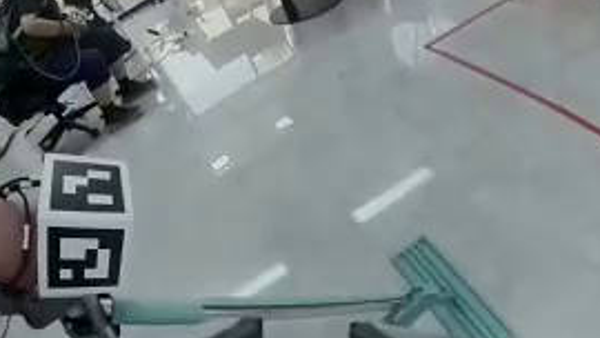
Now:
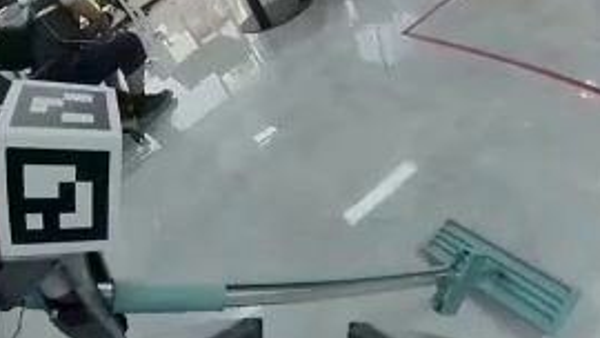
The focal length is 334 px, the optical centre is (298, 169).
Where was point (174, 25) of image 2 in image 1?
[210, 2]
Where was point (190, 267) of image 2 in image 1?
[181, 254]
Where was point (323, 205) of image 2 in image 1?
[315, 215]
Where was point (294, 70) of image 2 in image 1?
[316, 67]
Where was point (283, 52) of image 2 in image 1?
[307, 47]
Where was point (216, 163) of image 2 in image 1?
[222, 155]
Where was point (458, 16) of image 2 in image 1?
[485, 36]
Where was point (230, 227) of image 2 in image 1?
[223, 221]
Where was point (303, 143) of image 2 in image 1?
[306, 148]
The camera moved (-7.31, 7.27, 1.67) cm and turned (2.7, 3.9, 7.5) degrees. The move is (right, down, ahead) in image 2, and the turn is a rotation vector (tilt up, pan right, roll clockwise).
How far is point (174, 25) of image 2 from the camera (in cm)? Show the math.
Same point in image 1: (210, 2)
Lens distortion: too large to triangulate
Depth ~ 299.0 cm
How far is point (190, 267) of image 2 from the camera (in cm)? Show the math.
Same point in image 1: (181, 254)
Lens distortion: small
Without the rotation = (181, 254) rotated by (-2.7, -3.9, -7.5) degrees = (167, 290)
Disparity in x = 167 - 190 = -23 px
Pixels from centre = 167 - 298 = -131 px
Depth = (focal length * move right - pixels from centre * move ahead) / disparity = (334 * (-7.31) - (-131) * 1.67) / (-23) = (-2441.54 - (-218.77)) / (-23) = -2222.77 / (-23) = 96.6 cm
